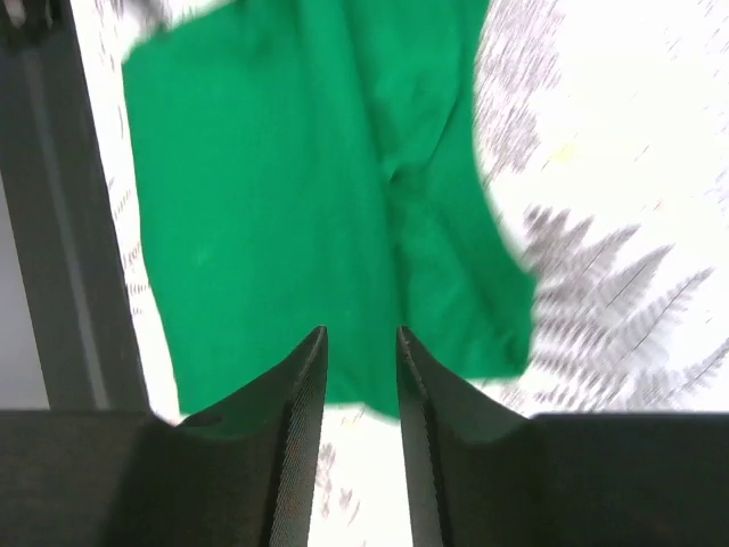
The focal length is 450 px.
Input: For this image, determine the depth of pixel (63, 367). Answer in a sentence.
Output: Pixel (63, 367) sits 38.6 centimeters from the camera.
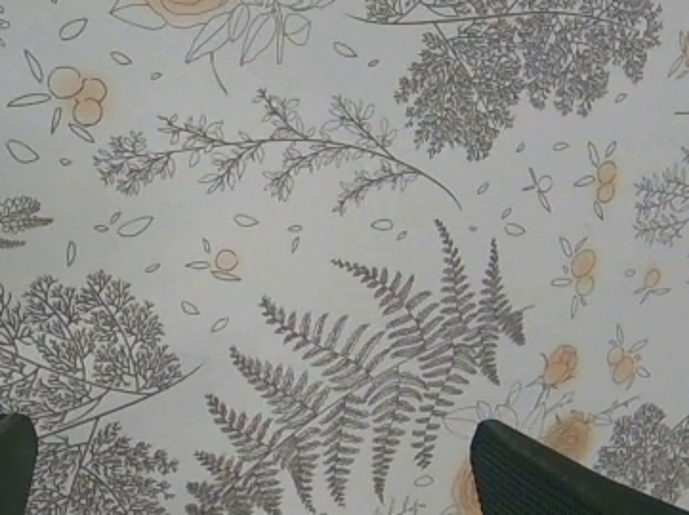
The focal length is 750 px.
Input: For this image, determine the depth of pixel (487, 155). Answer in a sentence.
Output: Pixel (487, 155) sits 28.4 centimeters from the camera.
